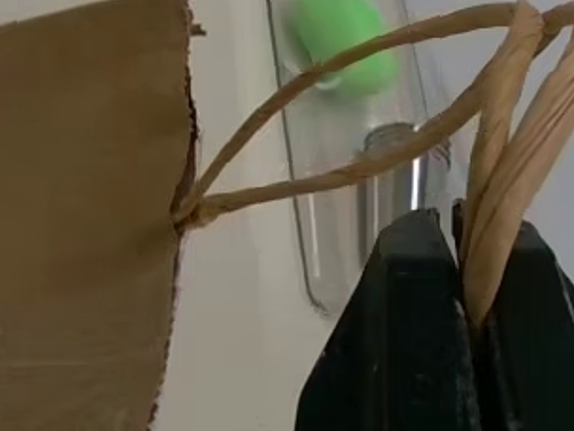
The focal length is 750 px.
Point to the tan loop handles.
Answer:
(510, 114)

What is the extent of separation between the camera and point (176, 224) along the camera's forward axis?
117 mm

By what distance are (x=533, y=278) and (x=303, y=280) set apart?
0.369 m

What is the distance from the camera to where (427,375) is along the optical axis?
6.2cm

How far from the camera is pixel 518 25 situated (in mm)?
79

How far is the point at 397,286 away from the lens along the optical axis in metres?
0.070

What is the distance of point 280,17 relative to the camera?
47.7 centimetres

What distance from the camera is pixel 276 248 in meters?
0.423

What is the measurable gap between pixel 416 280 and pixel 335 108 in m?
0.436

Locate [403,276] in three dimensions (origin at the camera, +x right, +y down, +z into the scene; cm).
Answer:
(1.1, 0.6, 7.1)

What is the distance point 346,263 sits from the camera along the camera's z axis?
1.551 ft

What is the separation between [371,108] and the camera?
51.7 centimetres

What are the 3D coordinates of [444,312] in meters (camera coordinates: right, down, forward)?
(0.014, 0.009, 0.067)
